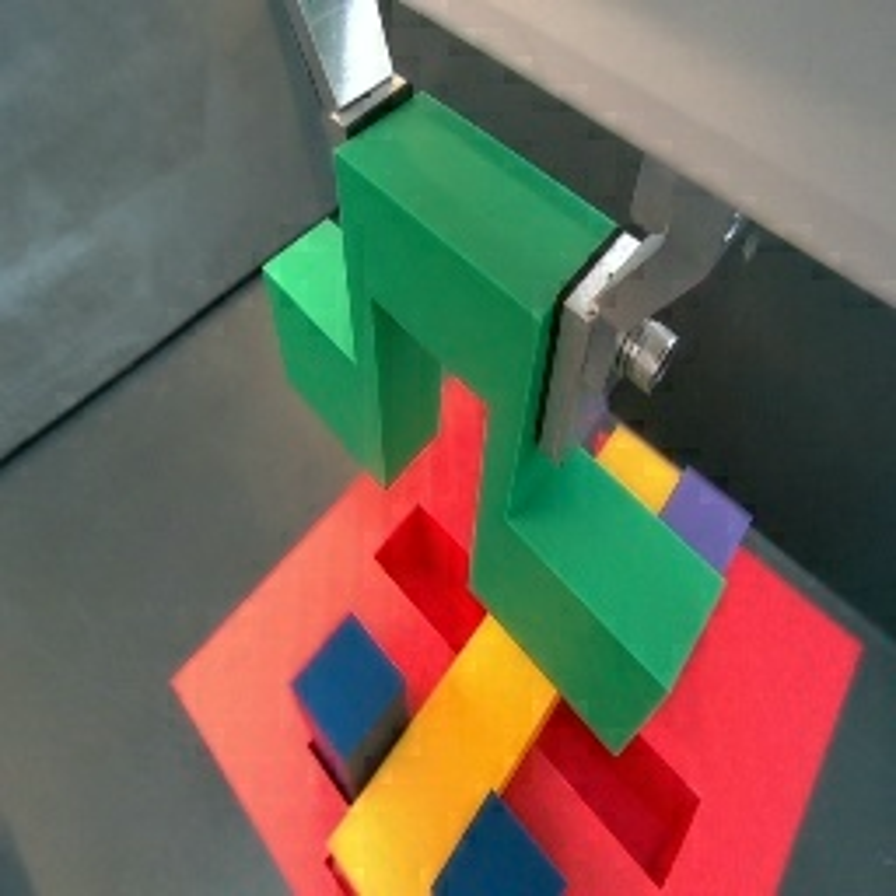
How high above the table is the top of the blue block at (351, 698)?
approximately 108 millimetres
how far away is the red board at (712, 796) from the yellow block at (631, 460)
approximately 116 millimetres
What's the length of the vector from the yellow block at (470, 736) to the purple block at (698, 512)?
approximately 116 millimetres
